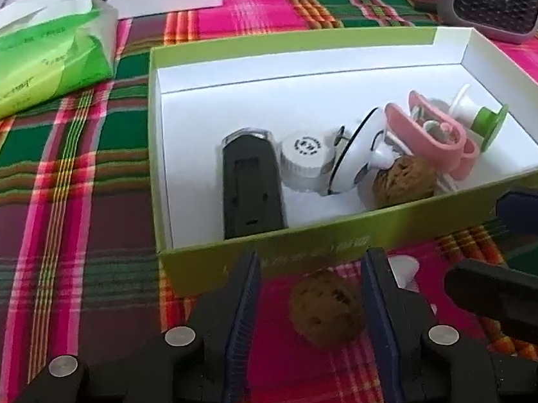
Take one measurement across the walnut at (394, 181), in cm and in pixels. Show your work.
True span ~ 3.0 cm
Edges: (372, 186), (436, 172)
Apparent span = sqrt((436 - 372)**2 + (186 - 172)**2) = 66 px
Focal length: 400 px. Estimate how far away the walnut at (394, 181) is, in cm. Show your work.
Depth = focal length * true span / apparent span = 400 * 3.0 / 66 = 18.2 cm
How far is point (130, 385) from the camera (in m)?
0.061
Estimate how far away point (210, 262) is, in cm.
13.5
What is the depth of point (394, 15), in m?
0.392
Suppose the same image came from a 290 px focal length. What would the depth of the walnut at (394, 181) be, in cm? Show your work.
Depth = focal length * true span / apparent span = 290 * 3.0 / 66 = 13.2 cm
